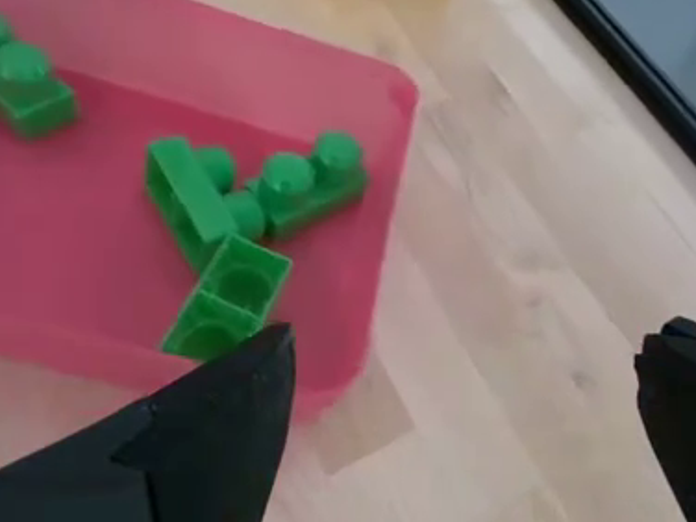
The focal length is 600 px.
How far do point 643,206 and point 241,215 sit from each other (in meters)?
0.27

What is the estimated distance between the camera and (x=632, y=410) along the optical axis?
0.31 meters

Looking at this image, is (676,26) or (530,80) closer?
(530,80)

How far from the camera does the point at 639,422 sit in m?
0.30

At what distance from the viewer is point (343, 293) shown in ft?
1.02

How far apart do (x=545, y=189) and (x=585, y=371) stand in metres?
0.12

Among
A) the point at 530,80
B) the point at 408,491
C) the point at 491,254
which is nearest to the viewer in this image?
the point at 408,491

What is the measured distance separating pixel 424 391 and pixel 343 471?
0.06m

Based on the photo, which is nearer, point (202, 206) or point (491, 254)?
point (202, 206)

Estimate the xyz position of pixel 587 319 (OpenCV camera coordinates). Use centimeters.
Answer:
(13.9, 3.4, 33.4)

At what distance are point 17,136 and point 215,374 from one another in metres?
0.30

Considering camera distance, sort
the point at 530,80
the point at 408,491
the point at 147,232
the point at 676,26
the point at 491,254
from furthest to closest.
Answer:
the point at 676,26
the point at 530,80
the point at 491,254
the point at 147,232
the point at 408,491

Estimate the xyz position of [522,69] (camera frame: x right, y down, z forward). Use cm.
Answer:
(13.3, -14.6, 43.9)

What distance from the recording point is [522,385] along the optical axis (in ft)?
1.00

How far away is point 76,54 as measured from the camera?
1.141 feet

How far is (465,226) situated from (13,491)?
1.065 feet

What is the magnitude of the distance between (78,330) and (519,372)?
214 millimetres

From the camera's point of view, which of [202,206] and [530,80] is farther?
[530,80]

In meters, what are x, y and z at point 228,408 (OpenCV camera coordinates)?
(-0.015, 0.019, 0.078)

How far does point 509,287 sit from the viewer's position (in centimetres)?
33.6

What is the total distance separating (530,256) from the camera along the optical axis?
35.0cm

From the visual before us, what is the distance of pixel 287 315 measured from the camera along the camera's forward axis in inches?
11.92

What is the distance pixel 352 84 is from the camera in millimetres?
325
